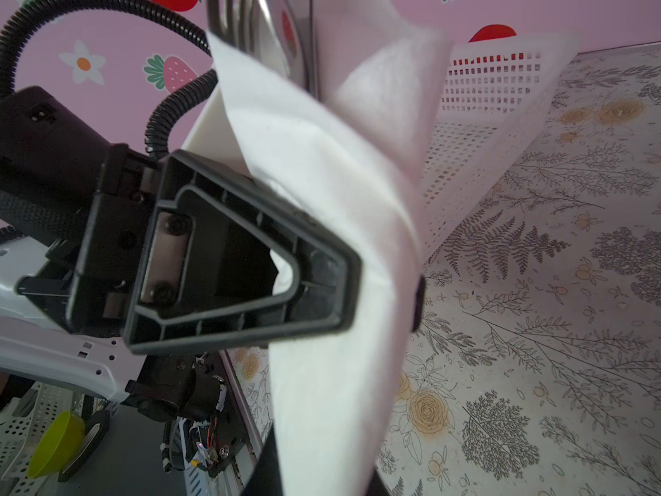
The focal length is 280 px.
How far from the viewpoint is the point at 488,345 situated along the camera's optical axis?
0.978ft

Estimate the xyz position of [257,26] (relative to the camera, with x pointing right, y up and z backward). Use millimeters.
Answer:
(-16, 46, -59)

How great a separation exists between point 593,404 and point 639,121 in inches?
12.25

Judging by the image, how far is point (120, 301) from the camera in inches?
3.95

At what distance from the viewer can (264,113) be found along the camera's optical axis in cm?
6.3

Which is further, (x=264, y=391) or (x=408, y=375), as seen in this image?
(x=264, y=391)

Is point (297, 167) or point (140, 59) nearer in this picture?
point (297, 167)

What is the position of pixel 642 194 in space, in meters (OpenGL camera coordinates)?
(0.316, 0.051, -0.298)

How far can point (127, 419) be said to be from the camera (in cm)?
56.0

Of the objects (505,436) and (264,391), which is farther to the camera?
(264,391)

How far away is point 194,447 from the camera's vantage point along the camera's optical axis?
1.349 ft

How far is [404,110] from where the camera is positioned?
6.1 cm

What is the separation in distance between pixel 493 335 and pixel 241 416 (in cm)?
35.5

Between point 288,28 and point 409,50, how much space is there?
0.088 ft

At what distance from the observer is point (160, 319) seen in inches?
3.30

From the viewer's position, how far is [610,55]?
1.350 ft

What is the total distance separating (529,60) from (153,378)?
0.628m
